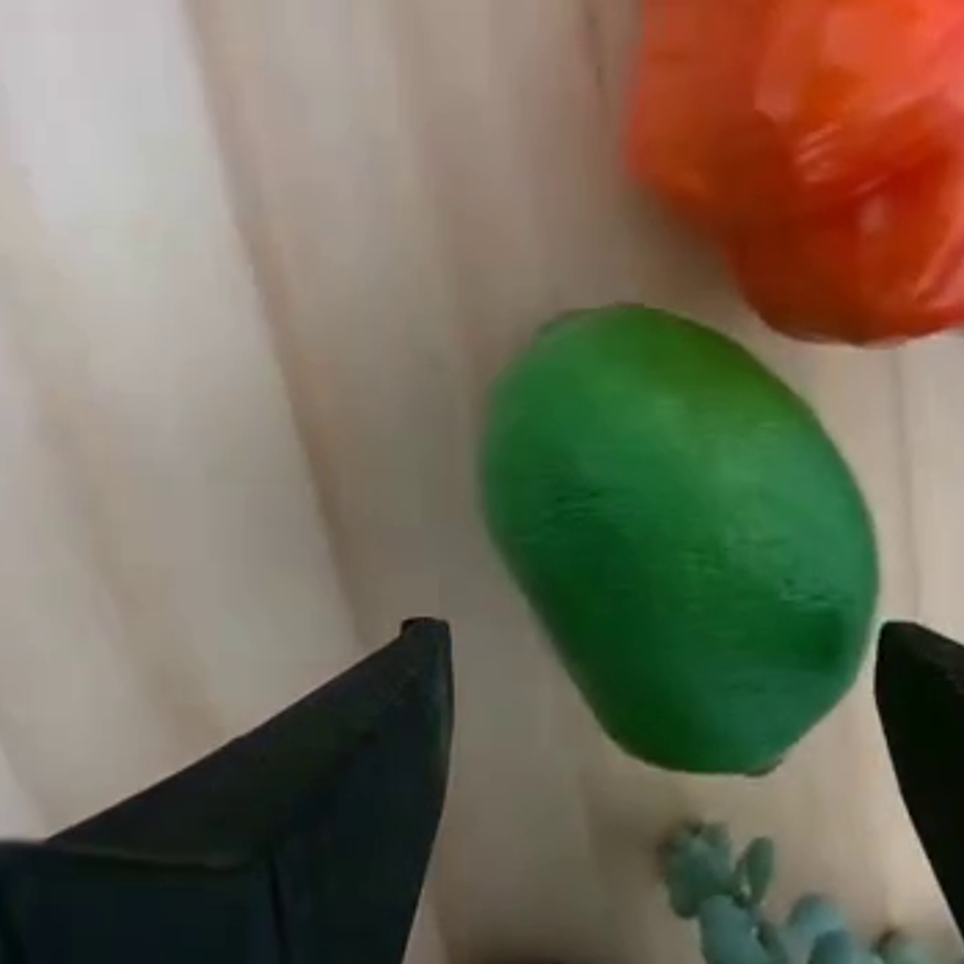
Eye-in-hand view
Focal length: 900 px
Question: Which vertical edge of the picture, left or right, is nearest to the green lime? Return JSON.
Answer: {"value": "right"}

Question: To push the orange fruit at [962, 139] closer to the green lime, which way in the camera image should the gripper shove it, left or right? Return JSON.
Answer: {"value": "left"}

